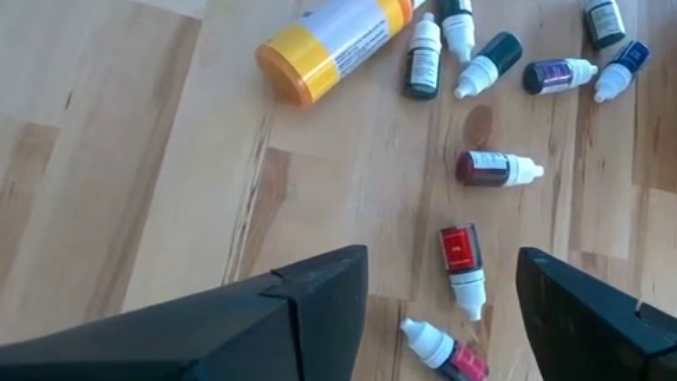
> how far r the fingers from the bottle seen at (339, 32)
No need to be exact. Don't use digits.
fourteen centimetres
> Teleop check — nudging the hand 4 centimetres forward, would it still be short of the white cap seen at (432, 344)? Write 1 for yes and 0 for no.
1
